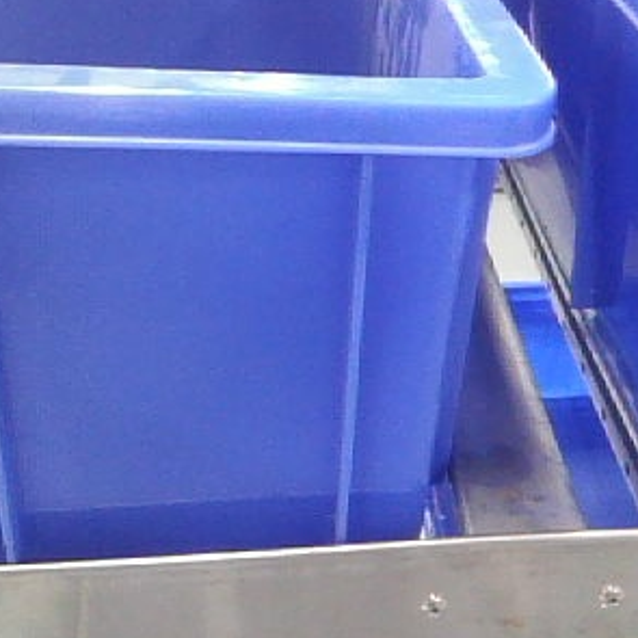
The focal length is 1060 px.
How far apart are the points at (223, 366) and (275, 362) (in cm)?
1.5
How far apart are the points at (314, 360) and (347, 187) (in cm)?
5.5
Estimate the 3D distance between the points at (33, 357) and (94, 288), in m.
0.029
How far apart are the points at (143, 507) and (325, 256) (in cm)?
10.4
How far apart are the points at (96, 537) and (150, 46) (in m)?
0.326
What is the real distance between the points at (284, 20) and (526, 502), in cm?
33.5
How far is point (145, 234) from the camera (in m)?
0.279
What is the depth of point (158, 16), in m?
0.569
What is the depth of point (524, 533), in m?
0.335
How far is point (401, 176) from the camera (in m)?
0.276
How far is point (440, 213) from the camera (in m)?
0.282
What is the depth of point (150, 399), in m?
0.308
